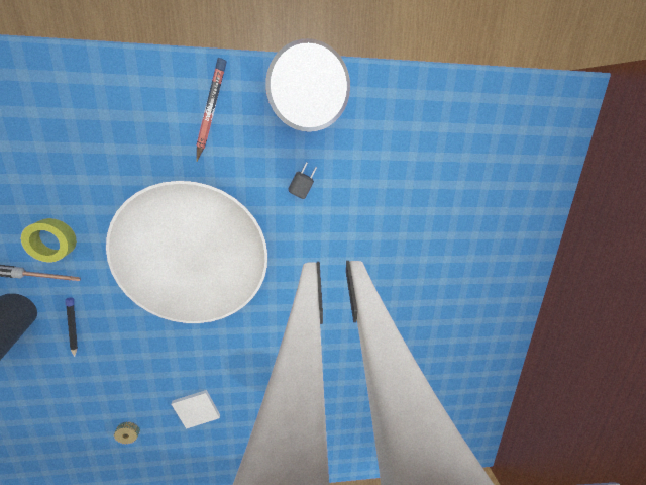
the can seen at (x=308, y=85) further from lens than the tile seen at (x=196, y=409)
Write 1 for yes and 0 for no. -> 0
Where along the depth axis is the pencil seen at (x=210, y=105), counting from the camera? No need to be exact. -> 0.38 m.
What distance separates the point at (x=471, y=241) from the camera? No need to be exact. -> 0.49 m.
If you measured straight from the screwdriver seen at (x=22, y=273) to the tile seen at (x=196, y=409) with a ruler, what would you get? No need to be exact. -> 0.30 m.
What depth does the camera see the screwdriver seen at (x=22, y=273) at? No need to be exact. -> 0.42 m.
